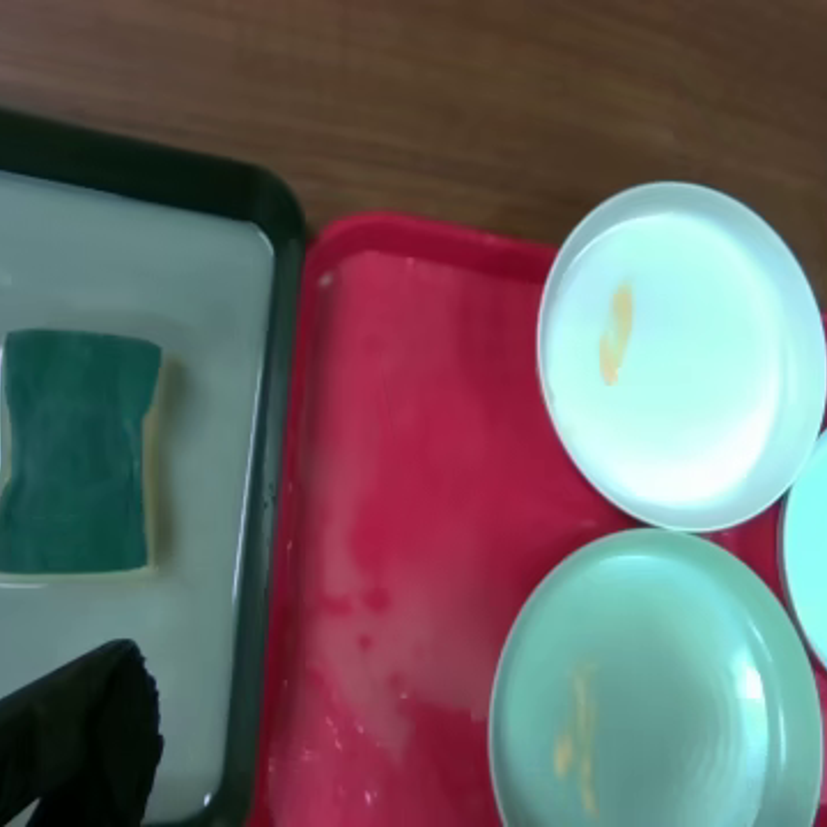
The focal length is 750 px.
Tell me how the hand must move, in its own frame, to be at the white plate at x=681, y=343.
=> right by 3.4 inches, then down by 3.0 inches, then forward by 12.9 inches
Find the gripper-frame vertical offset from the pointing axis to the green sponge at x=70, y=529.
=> down by 3.2 inches
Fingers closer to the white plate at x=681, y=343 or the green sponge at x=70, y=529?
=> the green sponge
